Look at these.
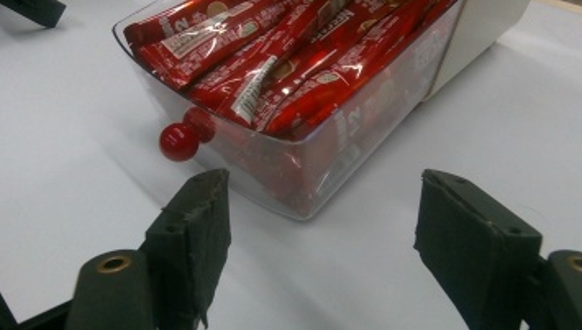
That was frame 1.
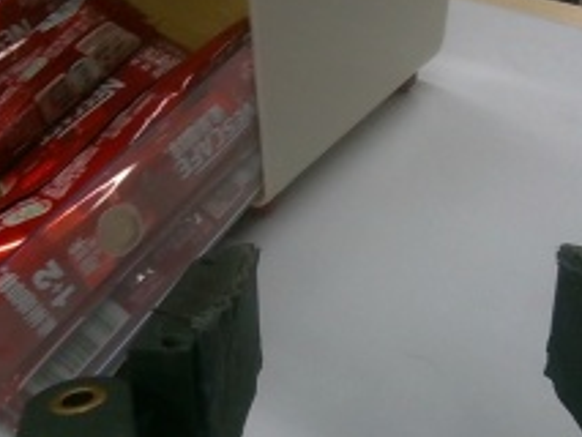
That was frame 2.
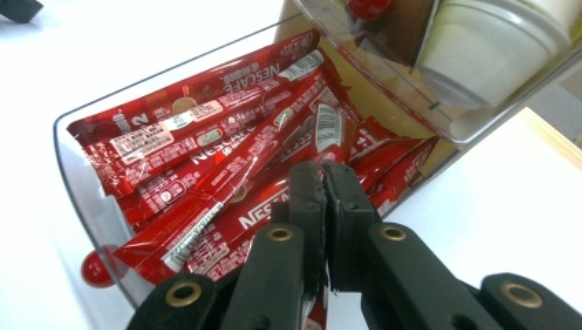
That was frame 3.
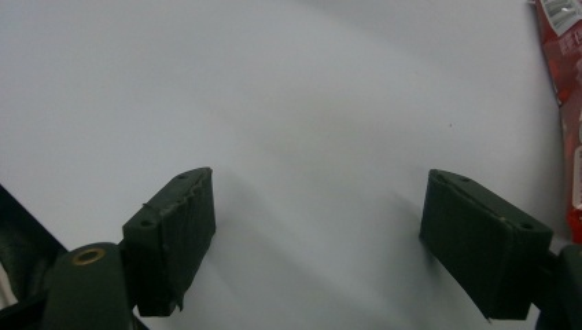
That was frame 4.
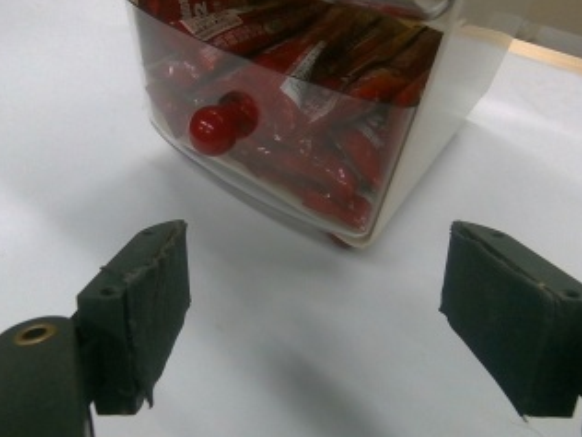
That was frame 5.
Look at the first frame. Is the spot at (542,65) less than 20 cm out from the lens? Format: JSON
{"estimate": false}

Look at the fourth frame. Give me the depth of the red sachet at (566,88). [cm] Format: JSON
{"estimate_cm": 12.8}

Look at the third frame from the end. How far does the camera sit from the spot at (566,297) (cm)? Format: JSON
{"estimate_cm": 22.8}

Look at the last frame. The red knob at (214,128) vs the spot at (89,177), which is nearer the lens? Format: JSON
{"estimate": "red knob at (214,128)"}

